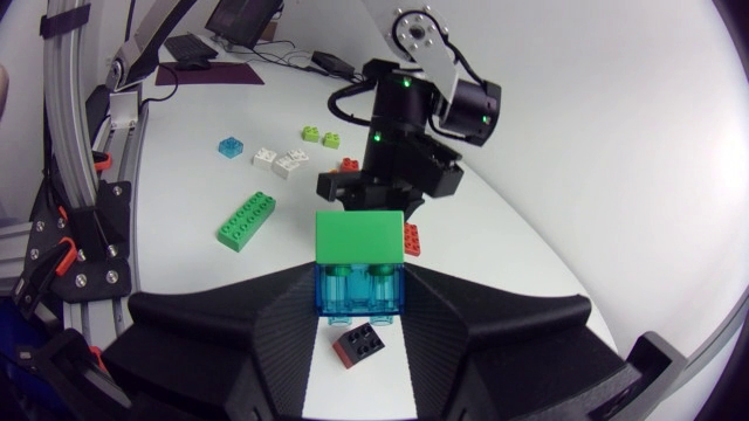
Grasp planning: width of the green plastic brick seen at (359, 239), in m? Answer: 0.019 metres.
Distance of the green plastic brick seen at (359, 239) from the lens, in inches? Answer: 3.6 inches.
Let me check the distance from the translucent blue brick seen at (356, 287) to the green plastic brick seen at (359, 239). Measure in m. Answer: 0.017 metres.
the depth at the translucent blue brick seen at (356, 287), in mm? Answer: 90 millimetres.
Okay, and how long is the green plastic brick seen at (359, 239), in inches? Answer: 1.2 inches.
